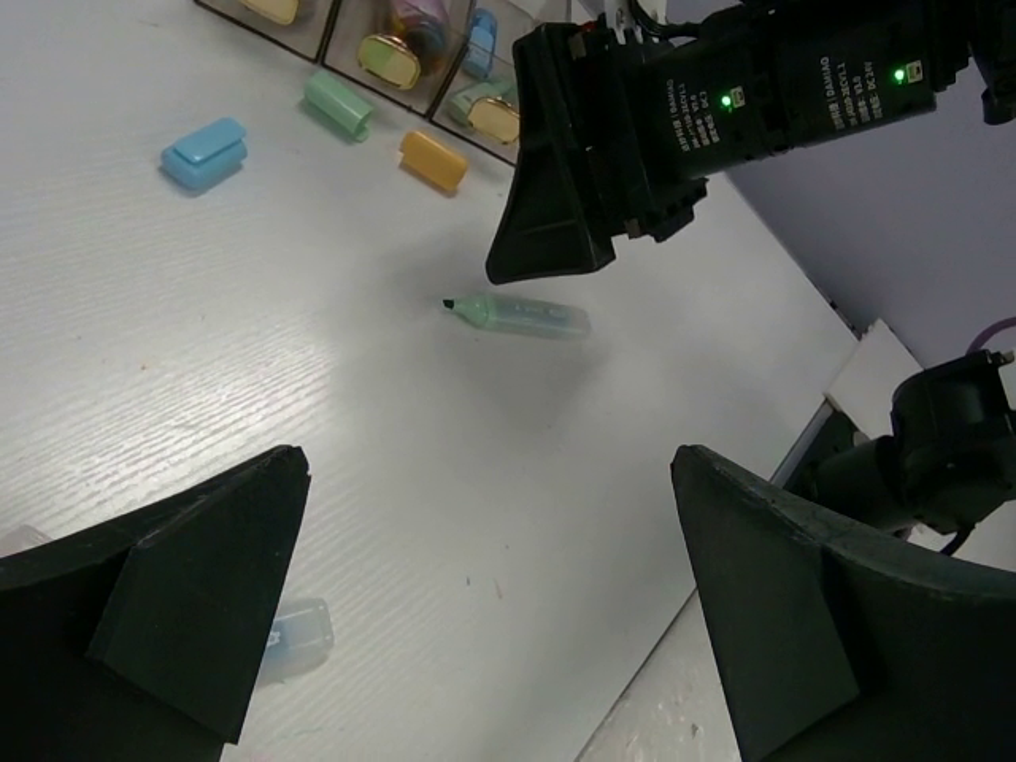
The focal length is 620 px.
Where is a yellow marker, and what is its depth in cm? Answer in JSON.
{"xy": [429, 157], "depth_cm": 39.8}
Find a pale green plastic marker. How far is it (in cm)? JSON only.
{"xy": [484, 310], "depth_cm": 37.4}
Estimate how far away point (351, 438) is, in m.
0.298
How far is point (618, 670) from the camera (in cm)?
31.4
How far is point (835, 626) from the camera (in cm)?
7.6
